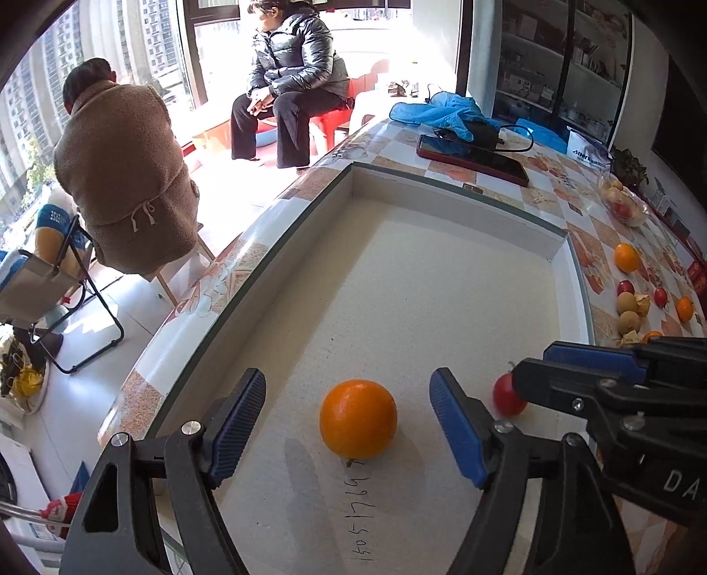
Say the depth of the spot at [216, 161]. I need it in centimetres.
141.5cm
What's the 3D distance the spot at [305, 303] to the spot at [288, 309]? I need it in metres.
0.011m
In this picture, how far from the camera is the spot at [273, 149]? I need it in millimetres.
1497mm
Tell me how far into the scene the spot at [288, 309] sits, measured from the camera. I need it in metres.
0.168m
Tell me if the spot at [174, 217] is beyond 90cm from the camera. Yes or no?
No
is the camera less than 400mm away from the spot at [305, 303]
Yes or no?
Yes
